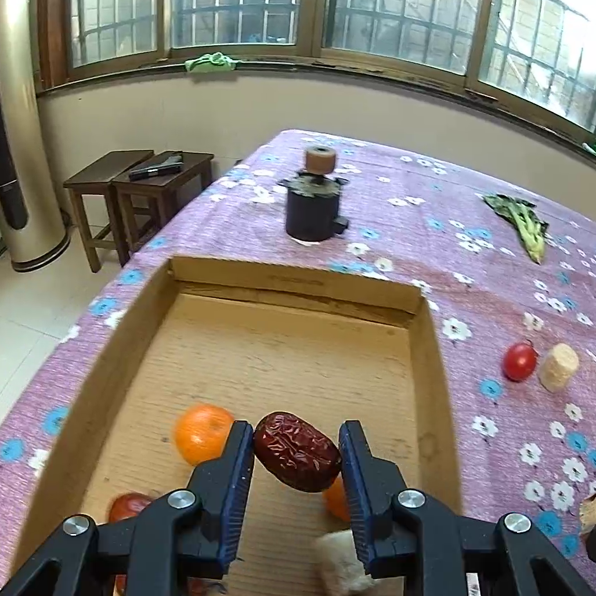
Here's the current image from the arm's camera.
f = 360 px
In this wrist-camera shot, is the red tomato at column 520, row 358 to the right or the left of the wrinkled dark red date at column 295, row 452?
Right.
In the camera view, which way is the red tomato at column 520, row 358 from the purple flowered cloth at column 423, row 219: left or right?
Right.
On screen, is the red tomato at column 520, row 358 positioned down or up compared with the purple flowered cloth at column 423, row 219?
Down.
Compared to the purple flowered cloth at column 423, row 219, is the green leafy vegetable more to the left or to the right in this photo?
Right.
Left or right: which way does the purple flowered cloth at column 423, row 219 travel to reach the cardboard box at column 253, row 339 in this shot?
Left.
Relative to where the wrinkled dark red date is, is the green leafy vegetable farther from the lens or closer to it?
Farther.
